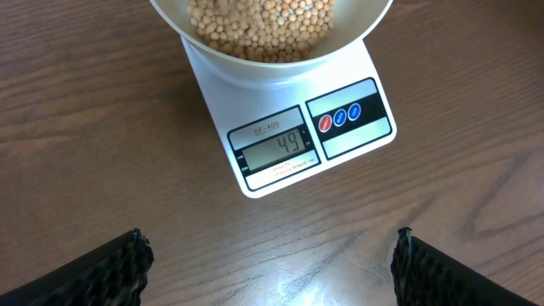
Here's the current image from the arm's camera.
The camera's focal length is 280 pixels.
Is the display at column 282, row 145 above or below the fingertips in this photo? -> above
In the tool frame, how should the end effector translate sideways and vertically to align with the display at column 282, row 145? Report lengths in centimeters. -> 0.8 cm right and 2.9 cm down
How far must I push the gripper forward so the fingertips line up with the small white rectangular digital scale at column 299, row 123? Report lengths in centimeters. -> 16.1 cm
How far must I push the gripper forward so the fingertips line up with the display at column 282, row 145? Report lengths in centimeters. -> 15.1 cm
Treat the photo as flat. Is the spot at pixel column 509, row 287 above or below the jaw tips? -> below
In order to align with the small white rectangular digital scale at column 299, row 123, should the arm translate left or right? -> right
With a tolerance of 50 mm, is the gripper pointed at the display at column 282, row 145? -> yep
